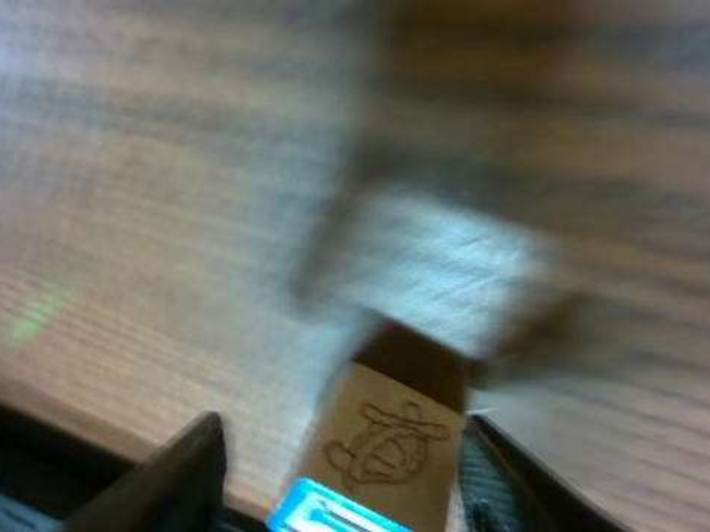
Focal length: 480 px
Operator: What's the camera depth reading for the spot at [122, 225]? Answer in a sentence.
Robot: The range from the camera to the spot at [122, 225] is 10.7 centimeters.
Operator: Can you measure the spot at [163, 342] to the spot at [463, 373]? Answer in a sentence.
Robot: The Euclidean distance from the spot at [163, 342] to the spot at [463, 373] measures 8.0 centimeters.
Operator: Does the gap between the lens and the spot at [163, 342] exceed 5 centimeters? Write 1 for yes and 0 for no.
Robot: 1
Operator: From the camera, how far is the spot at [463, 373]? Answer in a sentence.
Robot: In camera coordinates, the spot at [463, 373] has a depth of 10.2 centimeters.
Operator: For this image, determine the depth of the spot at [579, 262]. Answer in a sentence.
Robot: The estimated depth of the spot at [579, 262] from the camera is 8.0 centimeters.
